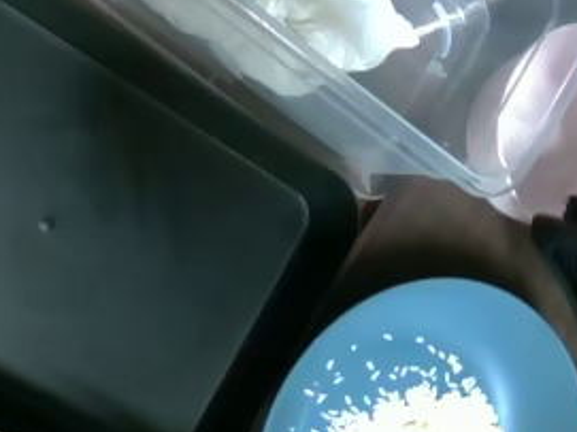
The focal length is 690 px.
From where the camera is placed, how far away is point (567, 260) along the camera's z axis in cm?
34.8

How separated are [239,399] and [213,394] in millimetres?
16

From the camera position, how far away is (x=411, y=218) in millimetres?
424

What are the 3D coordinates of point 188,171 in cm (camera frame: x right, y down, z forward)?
(-5.4, -2.4, 36.8)

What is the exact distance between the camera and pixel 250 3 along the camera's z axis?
0.30m

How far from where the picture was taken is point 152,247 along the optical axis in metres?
0.36

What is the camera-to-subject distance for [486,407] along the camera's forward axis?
43.9 cm

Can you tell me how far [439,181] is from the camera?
0.43 meters

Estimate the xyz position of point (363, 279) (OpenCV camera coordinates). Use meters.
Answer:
(0.042, 0.038, 0.411)

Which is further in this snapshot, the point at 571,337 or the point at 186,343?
the point at 571,337

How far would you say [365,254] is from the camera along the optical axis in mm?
412

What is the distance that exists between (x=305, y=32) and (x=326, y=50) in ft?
0.05

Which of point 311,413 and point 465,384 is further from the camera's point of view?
point 465,384

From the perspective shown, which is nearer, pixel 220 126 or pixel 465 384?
pixel 220 126

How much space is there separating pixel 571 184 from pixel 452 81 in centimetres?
9.5

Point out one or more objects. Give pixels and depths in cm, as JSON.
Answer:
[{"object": "black tray", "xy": [22, 228], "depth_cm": 33.5}]

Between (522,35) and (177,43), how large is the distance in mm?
184

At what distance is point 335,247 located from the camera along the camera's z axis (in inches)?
15.08
